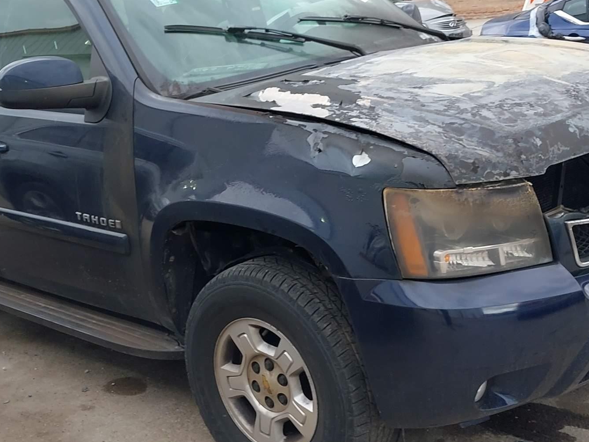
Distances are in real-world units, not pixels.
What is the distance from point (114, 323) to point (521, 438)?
5.48ft

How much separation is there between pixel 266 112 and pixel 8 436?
1.92 m

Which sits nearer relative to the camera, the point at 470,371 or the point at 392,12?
the point at 470,371

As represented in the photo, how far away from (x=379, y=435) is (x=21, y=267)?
1996mm

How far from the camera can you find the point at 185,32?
3602mm

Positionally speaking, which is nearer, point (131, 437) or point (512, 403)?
point (512, 403)

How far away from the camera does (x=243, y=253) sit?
3.39 m

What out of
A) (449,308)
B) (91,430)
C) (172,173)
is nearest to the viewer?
(449,308)

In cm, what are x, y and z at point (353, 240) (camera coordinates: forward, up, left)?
(271, -6, -17)

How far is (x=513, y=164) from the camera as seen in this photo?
8.76 feet

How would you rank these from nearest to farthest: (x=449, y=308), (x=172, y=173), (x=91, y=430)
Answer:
(x=449, y=308)
(x=172, y=173)
(x=91, y=430)

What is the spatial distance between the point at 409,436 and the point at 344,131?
54.3 inches

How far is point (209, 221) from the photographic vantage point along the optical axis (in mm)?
3193

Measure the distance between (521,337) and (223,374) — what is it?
1.10 m

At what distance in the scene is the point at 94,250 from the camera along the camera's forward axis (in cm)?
366

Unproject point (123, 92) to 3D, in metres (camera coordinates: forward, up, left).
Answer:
(3.39, 0.47, 0.63)

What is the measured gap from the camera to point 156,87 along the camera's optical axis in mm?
3354

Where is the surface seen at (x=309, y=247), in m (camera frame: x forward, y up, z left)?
(2.83, -0.08, -0.04)

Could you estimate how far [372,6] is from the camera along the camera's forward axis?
4.30 m

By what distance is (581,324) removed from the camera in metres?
2.73

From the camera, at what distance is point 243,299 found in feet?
9.98

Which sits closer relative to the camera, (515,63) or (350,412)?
(350,412)

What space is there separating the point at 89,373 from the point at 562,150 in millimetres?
2646
